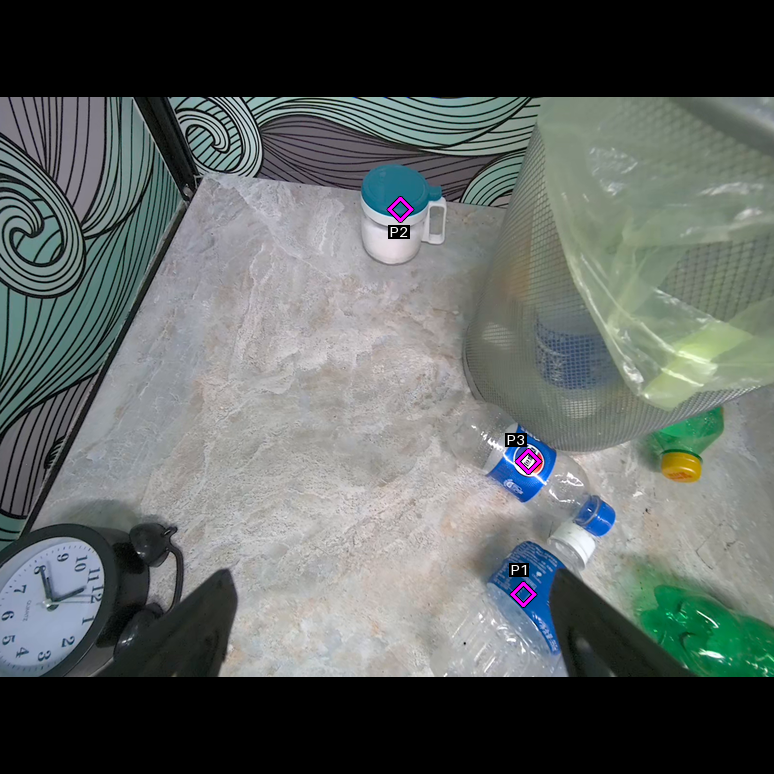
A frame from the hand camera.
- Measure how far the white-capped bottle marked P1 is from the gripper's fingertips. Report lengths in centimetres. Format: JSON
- {"estimate_cm": 20}
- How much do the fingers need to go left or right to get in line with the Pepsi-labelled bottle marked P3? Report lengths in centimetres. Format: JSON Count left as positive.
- {"left_cm": -12}
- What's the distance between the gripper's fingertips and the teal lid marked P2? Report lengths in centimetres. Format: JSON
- {"estimate_cm": 39}
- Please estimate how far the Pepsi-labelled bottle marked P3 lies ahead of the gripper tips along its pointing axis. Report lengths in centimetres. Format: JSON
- {"estimate_cm": 17}
